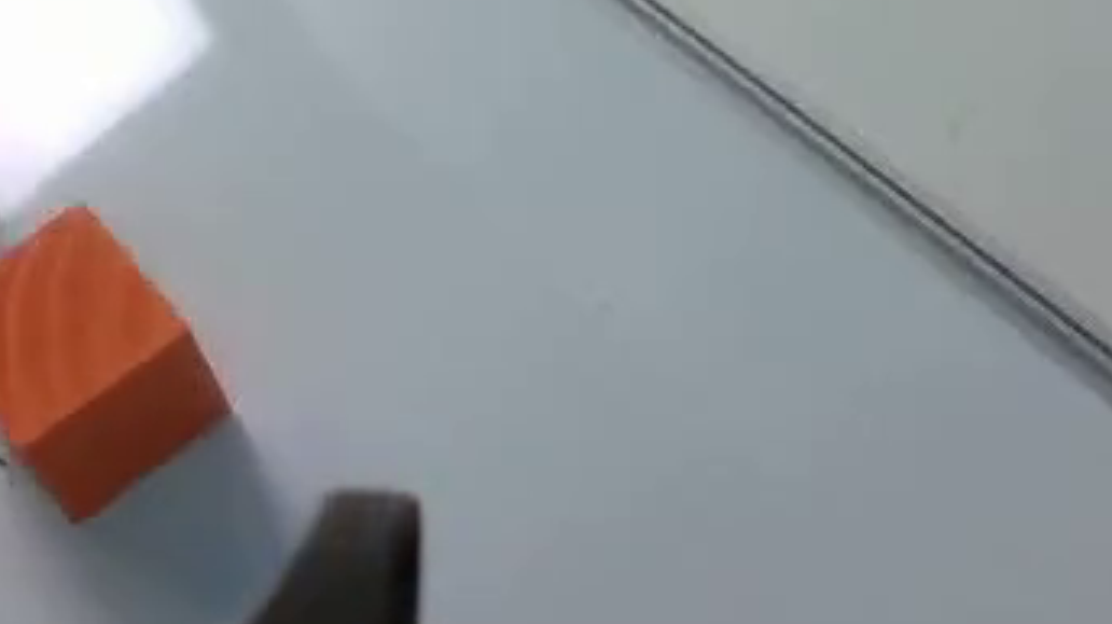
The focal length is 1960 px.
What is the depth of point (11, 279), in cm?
48.2
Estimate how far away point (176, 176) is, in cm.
56.1
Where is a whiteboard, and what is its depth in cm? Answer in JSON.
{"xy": [800, 544], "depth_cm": 48.6}
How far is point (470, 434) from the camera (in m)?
0.509
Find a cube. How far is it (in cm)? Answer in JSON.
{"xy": [66, 344], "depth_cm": 47.0}
